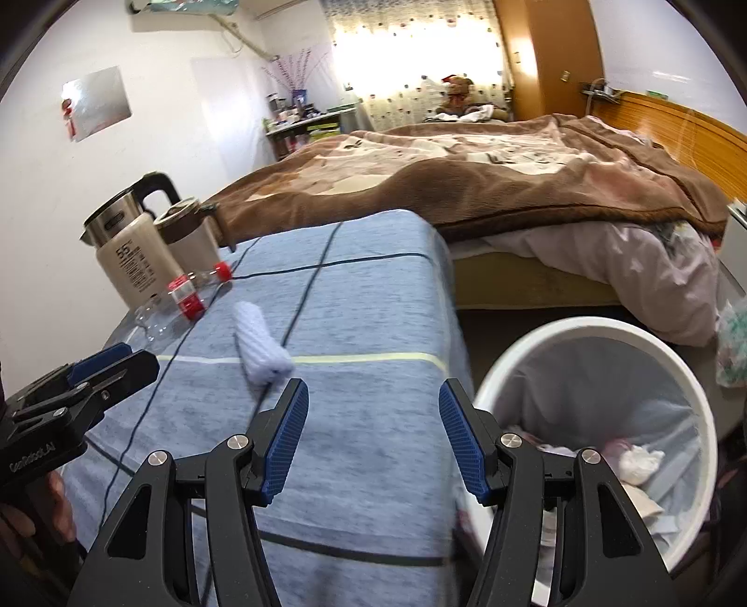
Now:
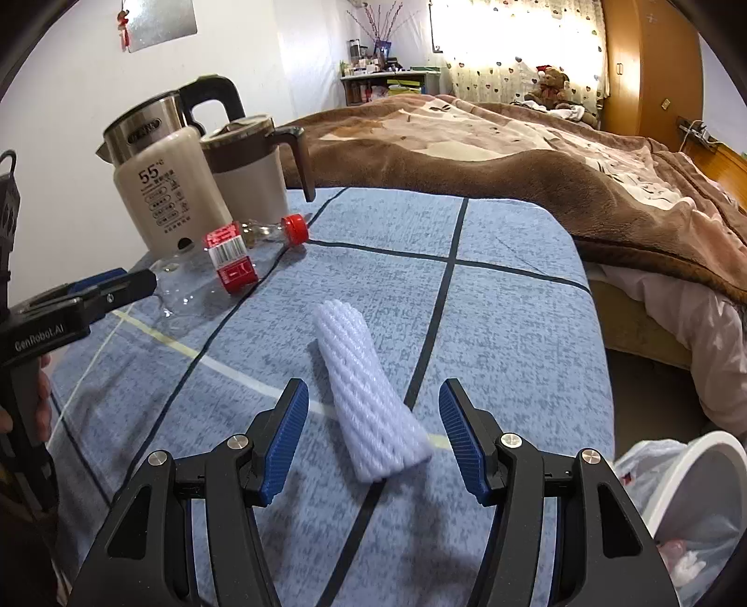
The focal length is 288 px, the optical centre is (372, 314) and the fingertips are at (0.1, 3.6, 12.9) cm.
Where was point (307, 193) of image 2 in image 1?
[231, 247]
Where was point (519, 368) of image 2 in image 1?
[352, 312]
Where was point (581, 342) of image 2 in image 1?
[405, 288]
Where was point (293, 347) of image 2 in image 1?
[225, 336]
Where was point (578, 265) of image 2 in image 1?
[420, 241]
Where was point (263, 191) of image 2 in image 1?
[201, 251]
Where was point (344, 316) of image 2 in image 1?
[249, 310]
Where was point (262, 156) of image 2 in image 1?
[195, 227]
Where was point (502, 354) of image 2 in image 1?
[341, 307]
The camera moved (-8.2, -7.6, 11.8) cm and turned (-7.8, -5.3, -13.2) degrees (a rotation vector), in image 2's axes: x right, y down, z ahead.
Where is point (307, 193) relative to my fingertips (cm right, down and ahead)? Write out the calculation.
Match in image 1: (231, 247)
Lens distortion: too large to triangulate
Estimated depth ~ 29.8 cm
Right of the camera ~ -7.2 cm
Down from the camera ~ -13.6 cm
From the fingertips = (right, down, depth) - fingertips = (-7.2, -13.6, 29.8) - (0.1, 3.6, 12.9) = (-7.3, -17.2, 16.9) cm
Would closing now pinch that exact spot? no
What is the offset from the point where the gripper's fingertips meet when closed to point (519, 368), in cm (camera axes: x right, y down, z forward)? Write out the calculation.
Match in image 1: (352, 312)
Lens distortion: too large to triangulate
Estimated depth ~ 16.4 cm
Right of the camera ~ 9.4 cm
Down from the camera ~ 3.5 cm
From the fingertips = (right, down, depth) - fingertips = (9.4, 3.5, 16.4) - (0.1, 3.6, 12.9) = (9.3, -0.1, 3.5) cm
Would closing now pinch that exact spot? no
